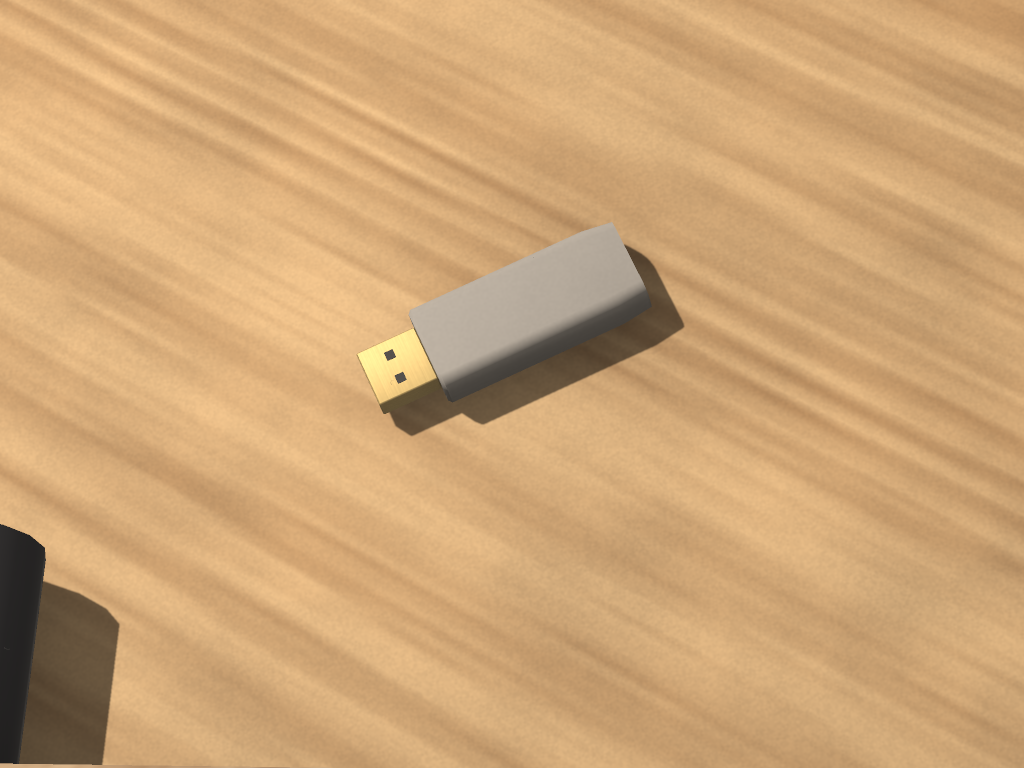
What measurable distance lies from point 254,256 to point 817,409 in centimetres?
11.4

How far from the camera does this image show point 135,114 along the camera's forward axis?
2.433 ft

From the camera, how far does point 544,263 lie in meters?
0.70

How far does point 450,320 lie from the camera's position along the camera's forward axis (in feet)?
2.30

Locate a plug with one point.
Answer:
(509, 320)

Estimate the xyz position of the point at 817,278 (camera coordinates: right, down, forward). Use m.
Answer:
(0.057, -0.020, 0.702)

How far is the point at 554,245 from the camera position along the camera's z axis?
0.70 m

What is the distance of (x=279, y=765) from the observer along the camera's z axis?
677 millimetres

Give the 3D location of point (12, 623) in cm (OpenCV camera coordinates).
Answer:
(-8.9, 4.3, 67.6)

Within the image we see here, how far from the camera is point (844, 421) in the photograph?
2.259ft

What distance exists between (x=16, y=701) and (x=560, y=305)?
123 mm

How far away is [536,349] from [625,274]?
2.2 cm

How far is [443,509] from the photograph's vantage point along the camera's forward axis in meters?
0.69

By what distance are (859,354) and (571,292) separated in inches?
2.14

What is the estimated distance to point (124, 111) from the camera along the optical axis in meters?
0.74

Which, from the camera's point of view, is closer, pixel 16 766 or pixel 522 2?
pixel 16 766
